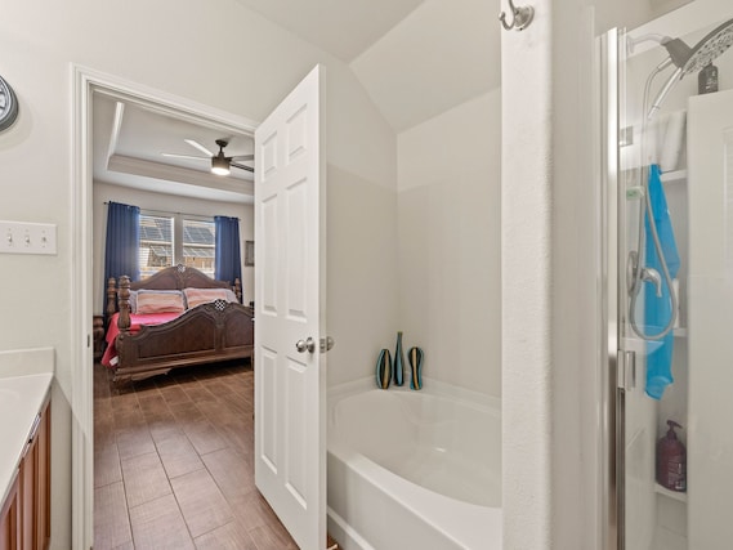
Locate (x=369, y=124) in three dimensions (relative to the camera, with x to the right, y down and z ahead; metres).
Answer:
(0.02, -1.09, 2.38)

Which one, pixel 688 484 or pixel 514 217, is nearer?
pixel 514 217

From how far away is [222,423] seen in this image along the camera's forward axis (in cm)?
287

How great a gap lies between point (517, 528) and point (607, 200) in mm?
851

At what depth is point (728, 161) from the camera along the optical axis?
1.02 meters

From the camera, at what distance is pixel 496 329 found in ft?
6.23

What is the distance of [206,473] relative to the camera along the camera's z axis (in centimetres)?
214

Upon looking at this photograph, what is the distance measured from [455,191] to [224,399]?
118 inches

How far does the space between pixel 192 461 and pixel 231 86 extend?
2.37m

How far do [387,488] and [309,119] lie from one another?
155cm

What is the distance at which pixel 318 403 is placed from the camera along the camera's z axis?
53.6 inches

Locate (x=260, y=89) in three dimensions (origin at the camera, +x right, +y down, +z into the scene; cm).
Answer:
(-60, -106, 191)

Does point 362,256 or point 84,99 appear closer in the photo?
point 84,99

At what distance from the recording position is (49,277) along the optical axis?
140 centimetres

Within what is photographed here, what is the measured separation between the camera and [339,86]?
7.27ft

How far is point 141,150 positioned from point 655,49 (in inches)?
189

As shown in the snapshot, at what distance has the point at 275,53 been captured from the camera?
1944 millimetres

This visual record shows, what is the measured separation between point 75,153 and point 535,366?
186cm

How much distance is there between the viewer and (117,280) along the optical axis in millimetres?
5224

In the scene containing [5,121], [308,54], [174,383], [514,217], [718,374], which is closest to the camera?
[514,217]

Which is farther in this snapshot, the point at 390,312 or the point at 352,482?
the point at 390,312

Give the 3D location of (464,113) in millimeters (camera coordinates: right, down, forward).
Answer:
(624, -1020, 2062)

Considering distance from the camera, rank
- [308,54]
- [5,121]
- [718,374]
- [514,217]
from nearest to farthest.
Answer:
[514,217]
[718,374]
[5,121]
[308,54]
